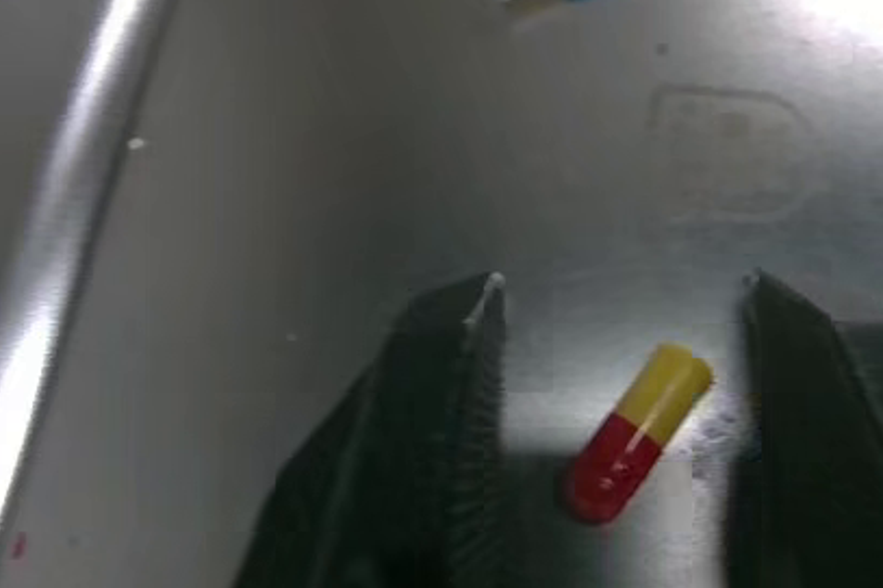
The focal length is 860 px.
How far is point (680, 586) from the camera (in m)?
0.090
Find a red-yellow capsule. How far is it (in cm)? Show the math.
Pixel: (671, 382)
Endpoints: (578, 513), (693, 353)
Size in the image = √((693 − 578)² + (513 − 353)²) = 197 px
True size ≈ 2.2 cm
Distance from the camera = focal length × true size / size in the image = 860 × 2.2 / 197 = 9.6 cm
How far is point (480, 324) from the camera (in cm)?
8.8
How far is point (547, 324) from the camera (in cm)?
10.2
